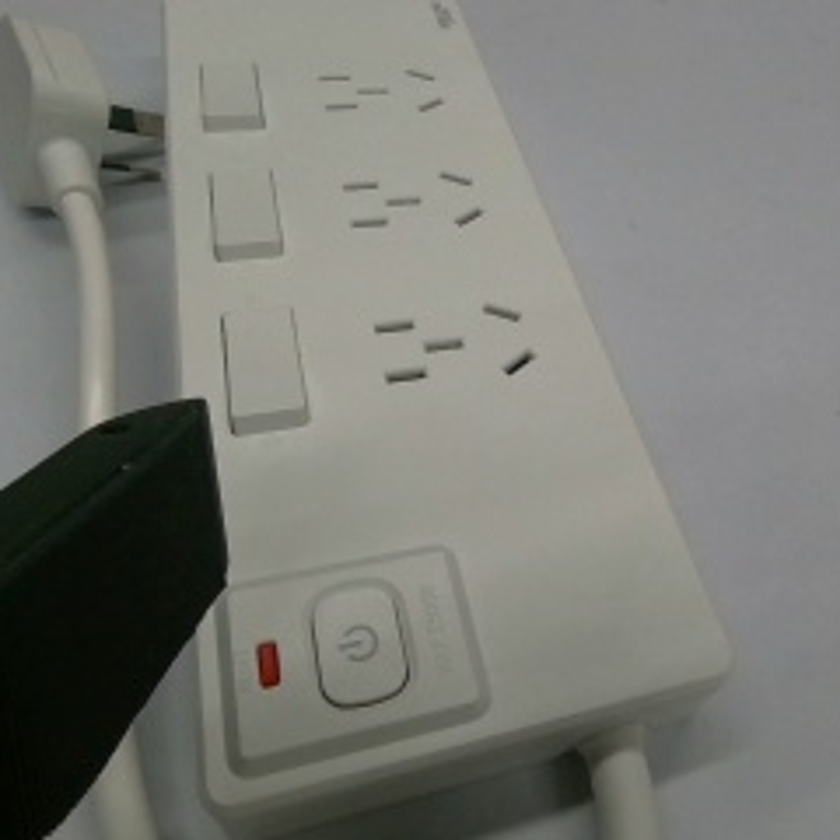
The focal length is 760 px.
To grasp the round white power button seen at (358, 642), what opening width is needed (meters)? 0.013m
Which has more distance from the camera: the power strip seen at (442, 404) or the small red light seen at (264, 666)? The power strip
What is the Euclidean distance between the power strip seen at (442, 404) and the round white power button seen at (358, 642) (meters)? 0.049m
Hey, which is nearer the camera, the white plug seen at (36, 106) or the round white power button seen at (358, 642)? The round white power button
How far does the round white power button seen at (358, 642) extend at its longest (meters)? 0.019m
